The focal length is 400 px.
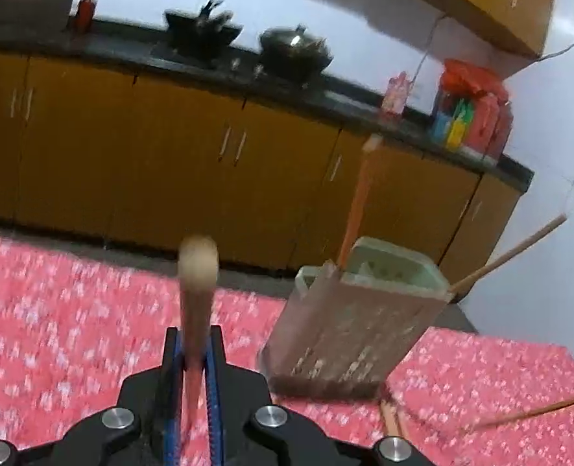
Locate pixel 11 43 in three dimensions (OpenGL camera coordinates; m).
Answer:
(-0.873, 0.654, -0.990)

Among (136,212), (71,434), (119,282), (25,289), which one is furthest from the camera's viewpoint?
(136,212)

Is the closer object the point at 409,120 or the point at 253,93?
the point at 253,93

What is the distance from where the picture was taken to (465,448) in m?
0.37

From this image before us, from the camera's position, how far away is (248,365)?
0.38m

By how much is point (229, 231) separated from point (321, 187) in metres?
0.41

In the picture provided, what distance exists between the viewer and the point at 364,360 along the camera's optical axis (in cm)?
35.8

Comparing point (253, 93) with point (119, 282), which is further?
point (253, 93)

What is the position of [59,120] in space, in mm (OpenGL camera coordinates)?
(-757, 398, -1170)

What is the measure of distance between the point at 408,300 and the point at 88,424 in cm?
29.4

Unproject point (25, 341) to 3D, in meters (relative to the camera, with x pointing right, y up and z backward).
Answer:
(-0.220, -0.095, -0.282)

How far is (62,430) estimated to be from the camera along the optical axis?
231 mm

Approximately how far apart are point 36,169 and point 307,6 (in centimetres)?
144.2

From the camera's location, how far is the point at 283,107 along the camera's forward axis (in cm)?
138.5

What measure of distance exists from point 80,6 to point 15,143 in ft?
2.42

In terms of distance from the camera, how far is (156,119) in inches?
50.23

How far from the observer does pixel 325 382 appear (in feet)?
1.19

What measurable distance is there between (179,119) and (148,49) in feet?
1.26

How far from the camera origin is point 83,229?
139.6 centimetres

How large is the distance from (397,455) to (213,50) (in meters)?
1.57

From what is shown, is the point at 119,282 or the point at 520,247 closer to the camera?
the point at 520,247

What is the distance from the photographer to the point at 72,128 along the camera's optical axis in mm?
1199

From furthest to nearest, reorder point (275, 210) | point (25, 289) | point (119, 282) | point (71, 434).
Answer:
point (275, 210) → point (119, 282) → point (25, 289) → point (71, 434)
